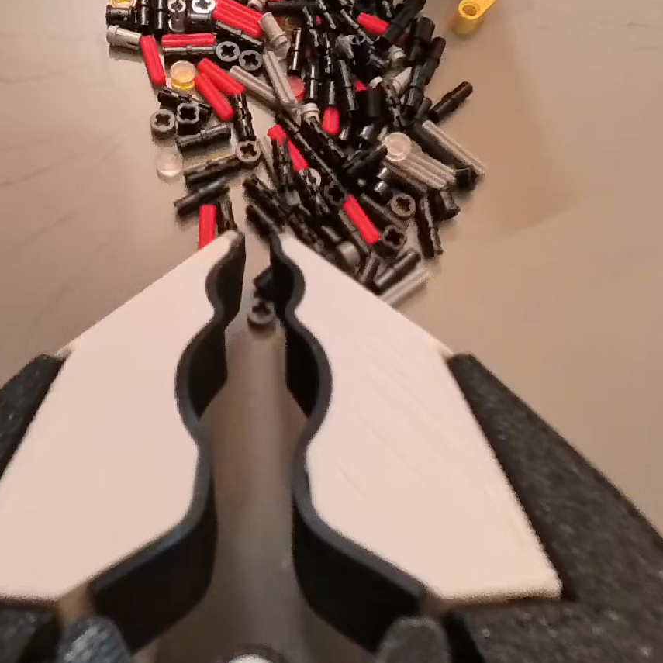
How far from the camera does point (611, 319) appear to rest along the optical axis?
186mm

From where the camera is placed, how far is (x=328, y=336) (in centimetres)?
10.2

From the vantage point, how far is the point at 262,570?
152mm

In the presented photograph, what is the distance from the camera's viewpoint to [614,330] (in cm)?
18.5

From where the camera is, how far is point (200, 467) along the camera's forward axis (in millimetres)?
77

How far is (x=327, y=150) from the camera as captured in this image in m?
0.175
